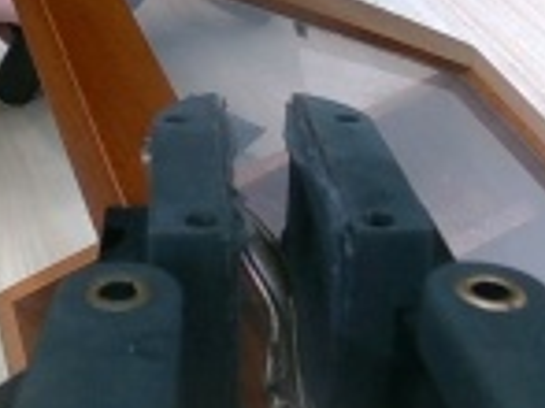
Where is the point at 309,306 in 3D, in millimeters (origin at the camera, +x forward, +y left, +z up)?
(94, -4, -11)

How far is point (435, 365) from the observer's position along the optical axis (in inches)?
2.83

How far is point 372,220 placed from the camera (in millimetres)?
83

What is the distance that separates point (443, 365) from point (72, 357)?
30 millimetres

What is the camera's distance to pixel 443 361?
70mm

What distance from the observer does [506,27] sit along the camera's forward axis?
39.0 centimetres

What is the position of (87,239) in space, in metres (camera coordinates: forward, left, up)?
(0.367, 0.085, -0.016)

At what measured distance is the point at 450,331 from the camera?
0.07 meters

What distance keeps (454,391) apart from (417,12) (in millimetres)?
362

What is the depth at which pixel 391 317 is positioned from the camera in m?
0.08

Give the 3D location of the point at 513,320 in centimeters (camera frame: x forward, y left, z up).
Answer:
(7.0, -2.0, -0.9)

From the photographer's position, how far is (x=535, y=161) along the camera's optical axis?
312mm

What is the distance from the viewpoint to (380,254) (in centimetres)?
8.1

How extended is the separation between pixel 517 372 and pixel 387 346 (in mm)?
22

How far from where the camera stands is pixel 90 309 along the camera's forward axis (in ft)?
0.22
